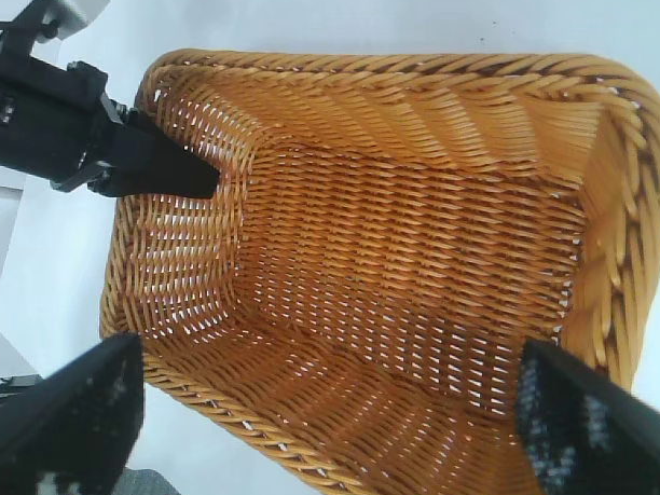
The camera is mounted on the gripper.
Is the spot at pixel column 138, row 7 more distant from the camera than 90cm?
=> No
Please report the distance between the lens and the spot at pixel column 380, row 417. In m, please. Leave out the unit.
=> 0.284
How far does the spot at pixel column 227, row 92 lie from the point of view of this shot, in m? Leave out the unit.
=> 0.329
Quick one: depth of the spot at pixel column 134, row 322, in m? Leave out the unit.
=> 0.340
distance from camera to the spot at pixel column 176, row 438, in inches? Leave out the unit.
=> 17.0
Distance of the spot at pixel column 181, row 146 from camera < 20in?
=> Yes
